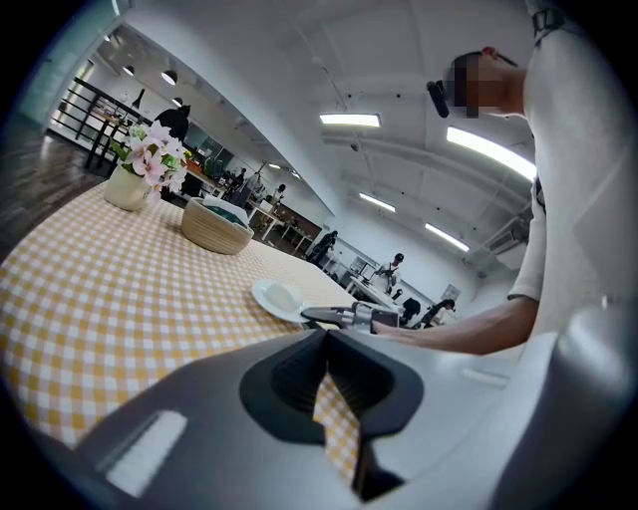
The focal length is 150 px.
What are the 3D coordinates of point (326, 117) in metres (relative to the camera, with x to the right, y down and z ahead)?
(0.080, -2.366, 2.021)

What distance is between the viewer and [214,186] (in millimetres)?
1636

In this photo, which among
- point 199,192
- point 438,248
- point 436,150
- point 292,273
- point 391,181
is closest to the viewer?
point 292,273

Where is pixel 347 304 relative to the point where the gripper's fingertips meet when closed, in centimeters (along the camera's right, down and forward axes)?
(12.3, 19.5, 63.0)

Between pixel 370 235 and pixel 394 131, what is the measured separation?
120.81 inches

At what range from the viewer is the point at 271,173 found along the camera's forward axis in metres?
4.444

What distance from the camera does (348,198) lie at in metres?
5.175

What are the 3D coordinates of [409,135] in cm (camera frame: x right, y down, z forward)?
(161.9, -222.5, 211.4)

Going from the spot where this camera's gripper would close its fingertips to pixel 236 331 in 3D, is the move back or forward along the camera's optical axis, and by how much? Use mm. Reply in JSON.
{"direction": "forward", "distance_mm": 79}

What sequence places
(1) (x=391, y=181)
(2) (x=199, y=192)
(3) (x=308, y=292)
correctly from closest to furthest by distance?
(3) (x=308, y=292) < (2) (x=199, y=192) < (1) (x=391, y=181)

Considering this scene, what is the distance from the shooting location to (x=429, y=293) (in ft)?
12.811

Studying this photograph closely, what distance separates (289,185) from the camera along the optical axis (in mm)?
4749

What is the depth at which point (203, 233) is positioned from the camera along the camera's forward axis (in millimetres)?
300

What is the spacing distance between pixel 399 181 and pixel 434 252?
95.65 inches

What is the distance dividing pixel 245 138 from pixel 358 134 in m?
3.128

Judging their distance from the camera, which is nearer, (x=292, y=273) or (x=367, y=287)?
(x=292, y=273)

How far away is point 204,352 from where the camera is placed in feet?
0.418

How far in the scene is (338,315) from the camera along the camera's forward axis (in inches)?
10.98

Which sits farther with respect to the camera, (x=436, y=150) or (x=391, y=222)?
(x=391, y=222)

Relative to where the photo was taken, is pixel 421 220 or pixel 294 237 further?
pixel 294 237

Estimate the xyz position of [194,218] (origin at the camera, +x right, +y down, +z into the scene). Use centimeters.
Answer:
(-29.0, -8.5, 27.9)

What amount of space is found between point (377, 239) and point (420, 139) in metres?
3.077

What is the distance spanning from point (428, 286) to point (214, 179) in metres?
5.572

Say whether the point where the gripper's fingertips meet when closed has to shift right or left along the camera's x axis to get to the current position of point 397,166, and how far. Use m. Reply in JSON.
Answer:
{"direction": "right", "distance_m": 1.697}

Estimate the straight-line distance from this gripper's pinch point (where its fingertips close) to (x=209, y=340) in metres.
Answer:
0.158

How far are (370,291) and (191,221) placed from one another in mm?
2290

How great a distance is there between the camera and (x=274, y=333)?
0.242m
